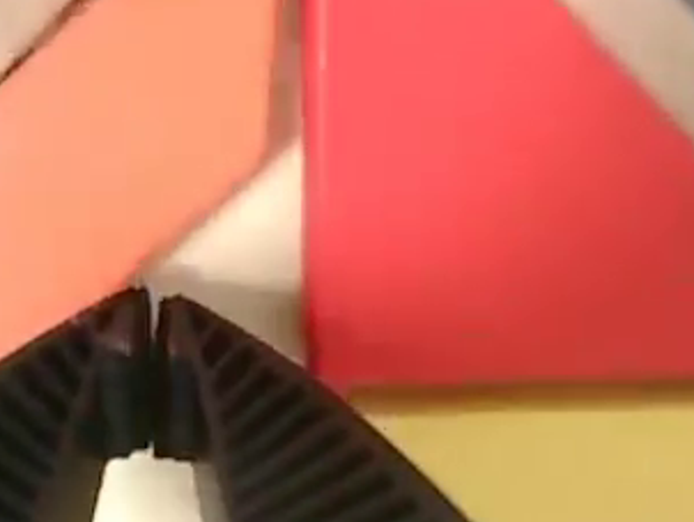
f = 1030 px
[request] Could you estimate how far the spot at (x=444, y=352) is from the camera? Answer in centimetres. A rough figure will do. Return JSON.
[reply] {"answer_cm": 12}
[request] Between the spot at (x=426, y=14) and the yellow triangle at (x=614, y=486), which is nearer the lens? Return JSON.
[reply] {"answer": "spot at (x=426, y=14)"}
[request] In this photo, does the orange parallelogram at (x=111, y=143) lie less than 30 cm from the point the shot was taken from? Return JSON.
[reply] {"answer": true}
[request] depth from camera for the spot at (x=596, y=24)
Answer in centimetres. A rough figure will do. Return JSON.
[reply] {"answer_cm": 11}
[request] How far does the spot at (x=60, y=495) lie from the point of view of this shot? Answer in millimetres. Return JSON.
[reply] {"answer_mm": 96}
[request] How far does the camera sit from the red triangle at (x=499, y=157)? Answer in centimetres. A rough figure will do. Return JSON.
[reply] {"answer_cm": 12}
